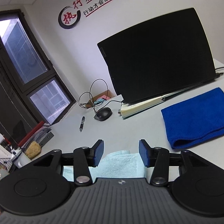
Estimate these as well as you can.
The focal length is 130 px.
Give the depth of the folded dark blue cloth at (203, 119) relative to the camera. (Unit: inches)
8.0 in
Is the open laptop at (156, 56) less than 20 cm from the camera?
No
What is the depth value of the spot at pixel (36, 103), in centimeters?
136.2 cm
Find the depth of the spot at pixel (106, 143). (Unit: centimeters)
36.3 cm
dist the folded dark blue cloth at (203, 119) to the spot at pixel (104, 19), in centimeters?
170.2 cm
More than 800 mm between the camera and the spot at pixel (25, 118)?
Yes
